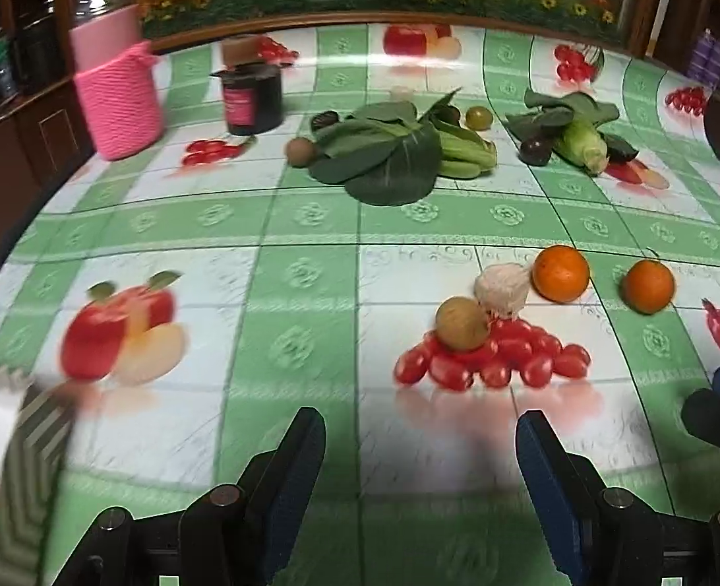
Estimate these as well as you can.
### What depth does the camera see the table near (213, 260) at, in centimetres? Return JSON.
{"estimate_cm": 22.9}

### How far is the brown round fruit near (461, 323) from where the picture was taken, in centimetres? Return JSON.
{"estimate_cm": 17.2}

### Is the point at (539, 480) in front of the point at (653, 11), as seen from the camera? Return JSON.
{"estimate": true}

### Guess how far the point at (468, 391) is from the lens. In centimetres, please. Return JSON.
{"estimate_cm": 16.7}

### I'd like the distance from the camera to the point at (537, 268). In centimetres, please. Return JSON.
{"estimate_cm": 19.7}

